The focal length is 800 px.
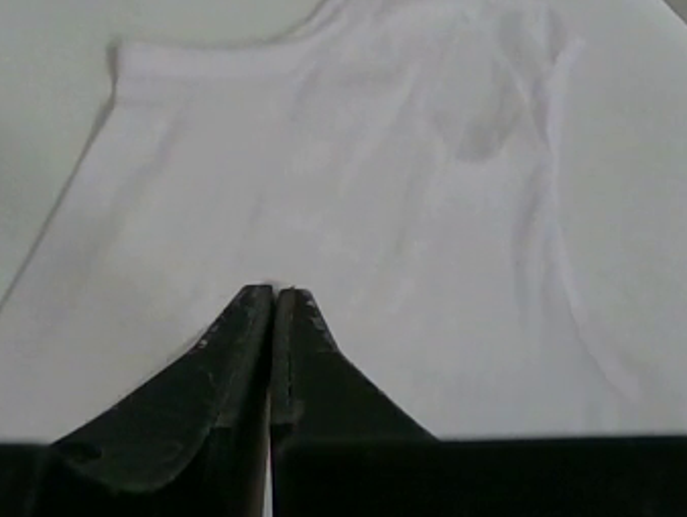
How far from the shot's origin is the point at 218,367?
10.1cm

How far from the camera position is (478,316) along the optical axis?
1.417 ft

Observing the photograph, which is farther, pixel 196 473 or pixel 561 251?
pixel 561 251

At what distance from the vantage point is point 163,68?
1.114 ft

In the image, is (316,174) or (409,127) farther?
(409,127)

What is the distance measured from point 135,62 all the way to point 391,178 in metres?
0.145

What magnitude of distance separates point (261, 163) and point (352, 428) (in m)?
0.289

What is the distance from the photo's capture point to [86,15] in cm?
32.1

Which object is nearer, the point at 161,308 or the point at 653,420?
the point at 161,308

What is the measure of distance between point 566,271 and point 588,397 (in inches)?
2.95

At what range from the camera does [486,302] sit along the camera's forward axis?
438 mm

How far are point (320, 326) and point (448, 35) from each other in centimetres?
37.5

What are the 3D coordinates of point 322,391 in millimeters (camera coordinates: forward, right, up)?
(94, -3, -15)

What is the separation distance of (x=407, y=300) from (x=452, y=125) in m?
0.112

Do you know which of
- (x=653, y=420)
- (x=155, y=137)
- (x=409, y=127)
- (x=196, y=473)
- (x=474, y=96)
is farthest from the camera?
(x=653, y=420)

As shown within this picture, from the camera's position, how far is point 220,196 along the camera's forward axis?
1.131ft

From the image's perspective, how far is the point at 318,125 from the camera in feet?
1.272

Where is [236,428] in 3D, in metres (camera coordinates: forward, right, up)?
(0.085, -0.011, -0.018)

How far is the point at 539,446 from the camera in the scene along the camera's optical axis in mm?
34

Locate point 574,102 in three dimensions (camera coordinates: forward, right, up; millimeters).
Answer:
(532, 153, 104)

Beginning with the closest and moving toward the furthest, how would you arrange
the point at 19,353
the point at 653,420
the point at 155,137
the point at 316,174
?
the point at 19,353 → the point at 155,137 → the point at 316,174 → the point at 653,420

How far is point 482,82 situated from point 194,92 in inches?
7.88

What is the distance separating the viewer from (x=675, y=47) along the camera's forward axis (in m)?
0.640
